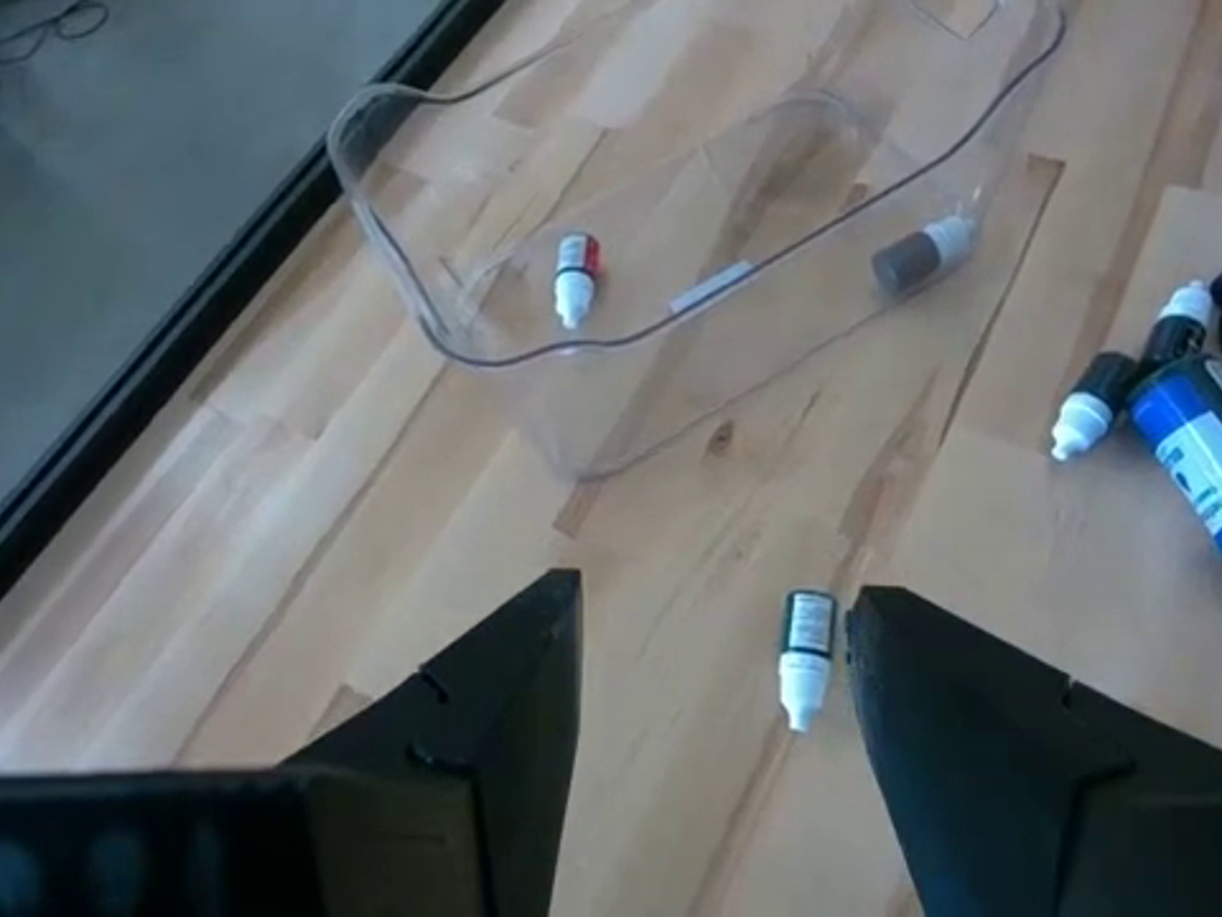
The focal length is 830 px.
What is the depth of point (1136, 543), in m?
0.303
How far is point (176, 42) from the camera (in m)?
2.246
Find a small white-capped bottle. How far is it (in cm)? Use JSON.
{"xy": [808, 610], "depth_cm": 29.7}
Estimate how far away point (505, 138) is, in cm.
47.1
